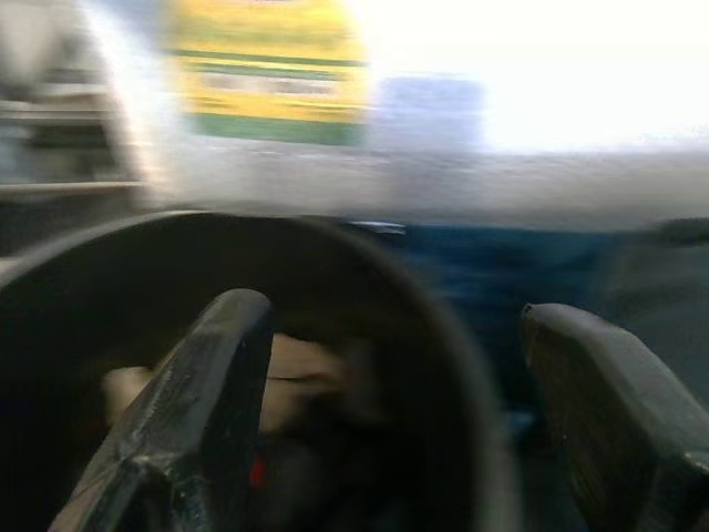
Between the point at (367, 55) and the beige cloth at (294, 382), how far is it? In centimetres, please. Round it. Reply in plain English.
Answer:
roughly 25 centimetres
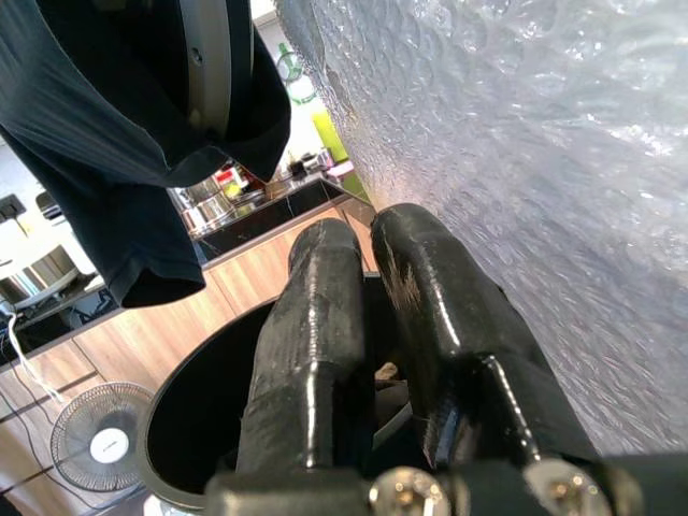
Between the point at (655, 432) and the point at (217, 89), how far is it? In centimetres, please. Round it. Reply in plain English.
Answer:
roughly 34 centimetres
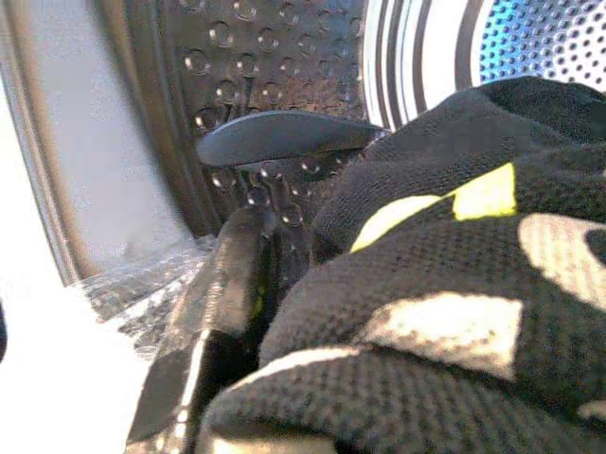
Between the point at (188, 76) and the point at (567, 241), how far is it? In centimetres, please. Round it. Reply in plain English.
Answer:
roughly 30 centimetres
